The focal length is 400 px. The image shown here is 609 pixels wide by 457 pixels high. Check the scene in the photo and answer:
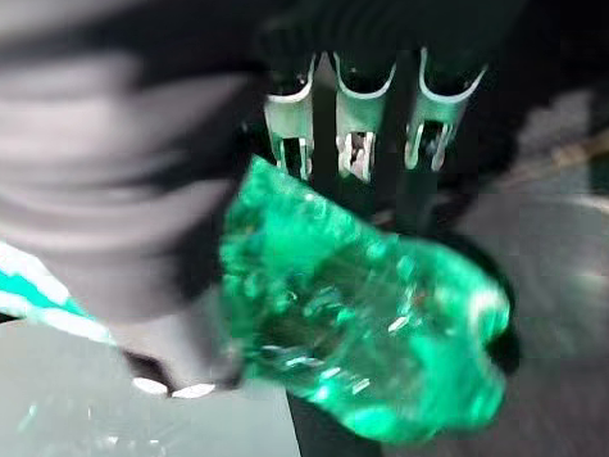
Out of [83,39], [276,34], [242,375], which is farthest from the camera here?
[242,375]

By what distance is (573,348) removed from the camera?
0.492 ft

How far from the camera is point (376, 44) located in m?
0.08

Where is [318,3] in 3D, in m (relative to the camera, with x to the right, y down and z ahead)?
(0.002, -0.032, 0.063)

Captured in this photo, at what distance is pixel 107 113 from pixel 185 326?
1.72 inches

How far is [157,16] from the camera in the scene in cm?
4.2

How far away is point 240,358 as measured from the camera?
0.319ft

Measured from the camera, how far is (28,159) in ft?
0.16

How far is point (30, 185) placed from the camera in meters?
0.05

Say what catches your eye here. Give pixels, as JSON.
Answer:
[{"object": "bottle", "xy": [366, 321]}]

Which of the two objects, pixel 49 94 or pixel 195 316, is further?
pixel 195 316

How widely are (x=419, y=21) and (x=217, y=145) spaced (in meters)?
0.04

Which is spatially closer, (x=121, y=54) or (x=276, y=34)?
(x=121, y=54)

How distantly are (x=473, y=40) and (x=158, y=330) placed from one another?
0.08 meters

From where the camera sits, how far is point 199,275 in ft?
0.23

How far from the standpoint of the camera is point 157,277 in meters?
0.07

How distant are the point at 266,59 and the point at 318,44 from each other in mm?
14

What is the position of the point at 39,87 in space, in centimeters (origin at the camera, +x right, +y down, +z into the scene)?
(-2.8, -1.5, 4.4)
